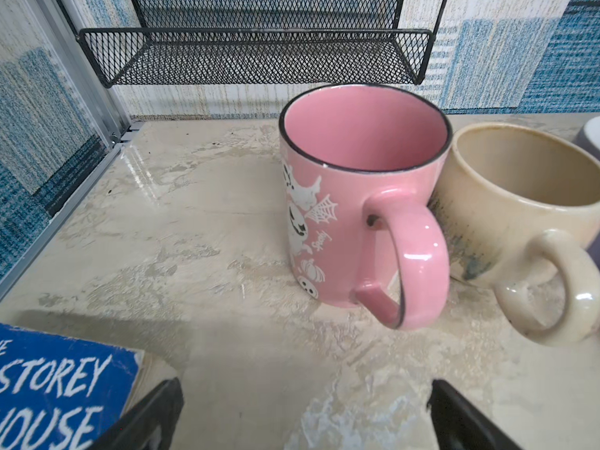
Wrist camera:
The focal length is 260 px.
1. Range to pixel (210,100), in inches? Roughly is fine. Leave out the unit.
16
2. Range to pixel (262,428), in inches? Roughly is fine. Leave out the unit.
6
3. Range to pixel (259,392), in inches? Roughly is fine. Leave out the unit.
6
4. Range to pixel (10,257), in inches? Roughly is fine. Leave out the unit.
11
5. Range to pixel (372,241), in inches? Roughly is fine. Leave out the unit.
5
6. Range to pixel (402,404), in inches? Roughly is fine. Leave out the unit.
6
